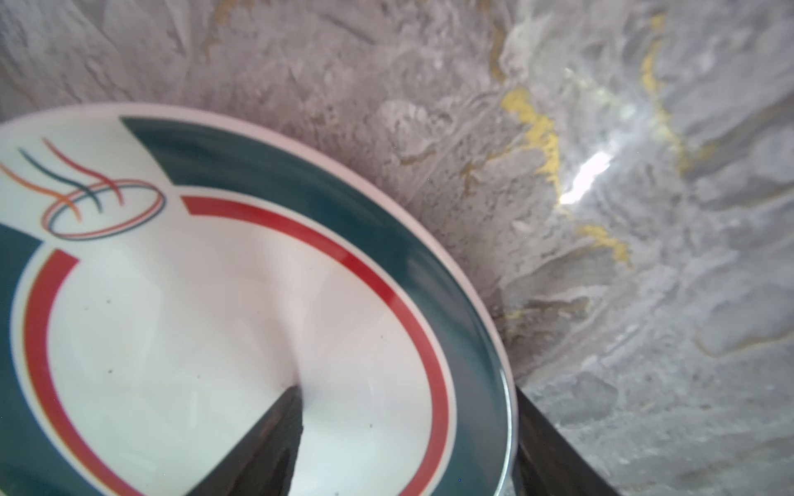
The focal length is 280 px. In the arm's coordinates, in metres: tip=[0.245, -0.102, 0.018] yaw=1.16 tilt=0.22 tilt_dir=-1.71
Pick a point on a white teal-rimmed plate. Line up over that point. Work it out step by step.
White teal-rimmed plate: pixel (324, 276)
Where the gripper would land: (396, 401)
Gap right in the image ~ -0.020 m
Gap up in the image ~ 0.045 m
Image right, in the arm's axes = (cos(yaw), sin(yaw)) = (cos(1.16), sin(1.16)) = (0.399, 0.917)
Image up, in the arm's axes = (-sin(yaw), cos(yaw)) = (-0.917, 0.399)
Move = gap right * image right + gap up * image up = -0.020 * (0.399, 0.917) + 0.045 * (-0.917, 0.399) = (-0.049, 0.000) m
Goal = tip + move = (0.245, -0.102) + (-0.049, 0.000) = (0.196, -0.102) m
Length of the move = sqrt((-0.049)**2 + 0.000**2) = 0.049 m
Lined up to begin with (within 0.02 m)? 0.049 >= 0.02, so no
